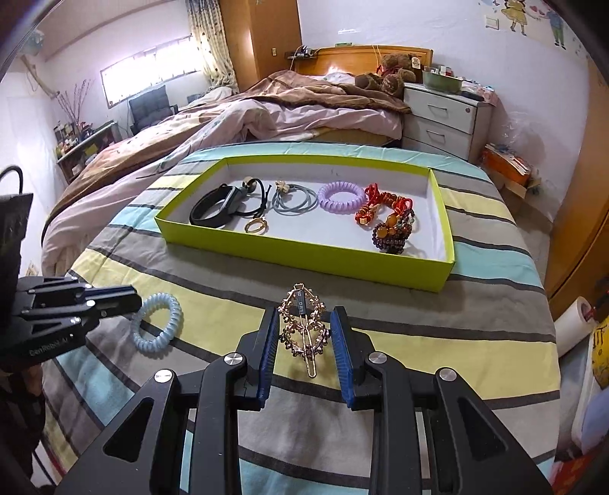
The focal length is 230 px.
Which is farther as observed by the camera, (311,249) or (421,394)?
(311,249)

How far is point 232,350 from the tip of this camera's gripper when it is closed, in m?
0.058

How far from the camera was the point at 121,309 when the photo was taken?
0.474 ft

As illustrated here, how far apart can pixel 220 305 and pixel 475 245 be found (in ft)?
0.780

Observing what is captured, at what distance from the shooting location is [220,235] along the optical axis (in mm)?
186

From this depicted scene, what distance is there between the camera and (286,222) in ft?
0.753

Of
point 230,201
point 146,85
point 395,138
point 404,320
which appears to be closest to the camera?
point 404,320

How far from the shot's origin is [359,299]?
0.163 m

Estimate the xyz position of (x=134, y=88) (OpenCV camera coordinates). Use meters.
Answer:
(-1.928, -1.916, 1.622)

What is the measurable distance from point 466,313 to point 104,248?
1.350 ft

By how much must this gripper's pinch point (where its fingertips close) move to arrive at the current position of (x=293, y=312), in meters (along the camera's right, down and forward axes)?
(-0.007, -0.004, 0.003)

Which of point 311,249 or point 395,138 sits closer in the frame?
point 311,249

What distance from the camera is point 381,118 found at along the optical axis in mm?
896

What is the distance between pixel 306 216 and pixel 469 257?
0.538ft

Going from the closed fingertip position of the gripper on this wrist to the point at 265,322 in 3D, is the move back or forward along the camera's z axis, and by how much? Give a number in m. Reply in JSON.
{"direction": "back", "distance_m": 0.026}

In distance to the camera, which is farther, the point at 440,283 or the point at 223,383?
the point at 440,283

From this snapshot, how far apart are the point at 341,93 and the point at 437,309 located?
1291 millimetres

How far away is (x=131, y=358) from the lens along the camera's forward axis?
0.138 m

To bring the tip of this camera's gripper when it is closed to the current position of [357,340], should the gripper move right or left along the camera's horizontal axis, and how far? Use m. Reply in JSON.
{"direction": "right", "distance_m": 0.021}

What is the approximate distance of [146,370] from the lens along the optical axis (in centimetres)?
13.3

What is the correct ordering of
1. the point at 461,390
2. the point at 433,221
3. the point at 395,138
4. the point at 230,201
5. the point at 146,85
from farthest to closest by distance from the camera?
1. the point at 146,85
2. the point at 395,138
3. the point at 230,201
4. the point at 433,221
5. the point at 461,390

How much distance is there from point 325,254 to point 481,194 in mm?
253

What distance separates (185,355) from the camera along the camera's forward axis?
0.471ft

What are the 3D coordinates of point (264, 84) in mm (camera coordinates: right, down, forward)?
(-354, -1578, 1723)

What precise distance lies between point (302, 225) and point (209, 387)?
178 millimetres

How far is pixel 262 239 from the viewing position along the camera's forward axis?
0.172 meters

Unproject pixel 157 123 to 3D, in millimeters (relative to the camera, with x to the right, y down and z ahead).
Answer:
(-1360, -1232, 1623)
